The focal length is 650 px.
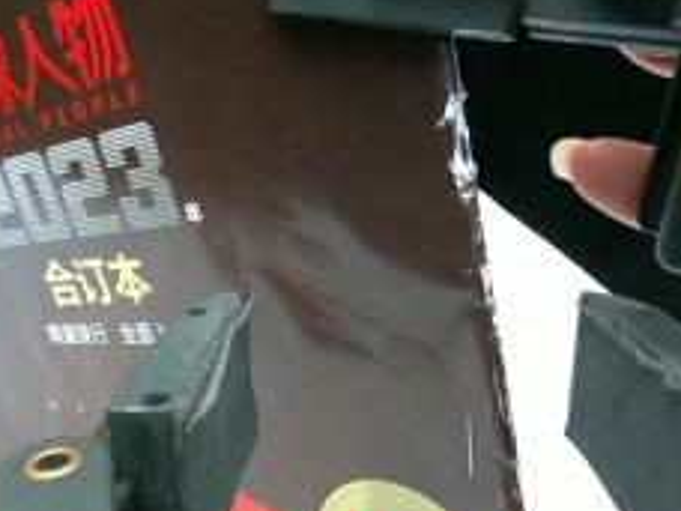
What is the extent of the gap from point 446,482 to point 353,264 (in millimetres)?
50

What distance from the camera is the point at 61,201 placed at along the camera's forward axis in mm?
181

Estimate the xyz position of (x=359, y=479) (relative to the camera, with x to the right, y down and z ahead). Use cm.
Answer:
(0.5, 5.2, 14.6)

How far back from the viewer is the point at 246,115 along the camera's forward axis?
145 mm

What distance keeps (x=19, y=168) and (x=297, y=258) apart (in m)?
0.09

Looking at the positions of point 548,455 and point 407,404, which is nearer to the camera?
point 407,404

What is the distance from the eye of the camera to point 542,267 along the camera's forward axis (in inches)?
21.35

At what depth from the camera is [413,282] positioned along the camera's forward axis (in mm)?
130

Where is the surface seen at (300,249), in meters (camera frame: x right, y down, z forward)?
(-0.009, -0.001, 0.143)

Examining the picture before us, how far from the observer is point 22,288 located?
0.660 feet

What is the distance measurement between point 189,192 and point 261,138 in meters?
0.03

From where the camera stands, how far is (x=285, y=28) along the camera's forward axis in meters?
0.14

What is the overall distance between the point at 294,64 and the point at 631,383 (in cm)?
9.2

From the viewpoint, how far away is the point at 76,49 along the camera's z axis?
16.4 cm

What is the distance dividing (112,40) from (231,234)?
0.05m

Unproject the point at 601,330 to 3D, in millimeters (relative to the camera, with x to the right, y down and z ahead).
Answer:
(38, 11, 91)

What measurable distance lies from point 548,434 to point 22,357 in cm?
30.2

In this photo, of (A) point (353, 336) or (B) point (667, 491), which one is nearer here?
(B) point (667, 491)

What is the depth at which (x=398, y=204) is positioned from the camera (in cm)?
13.2

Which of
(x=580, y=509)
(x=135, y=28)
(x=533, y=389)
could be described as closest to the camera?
(x=135, y=28)

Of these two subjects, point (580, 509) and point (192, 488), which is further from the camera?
point (580, 509)

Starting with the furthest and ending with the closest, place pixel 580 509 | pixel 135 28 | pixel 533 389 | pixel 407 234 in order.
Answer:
pixel 533 389, pixel 580 509, pixel 135 28, pixel 407 234

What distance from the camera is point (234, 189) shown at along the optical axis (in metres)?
0.15
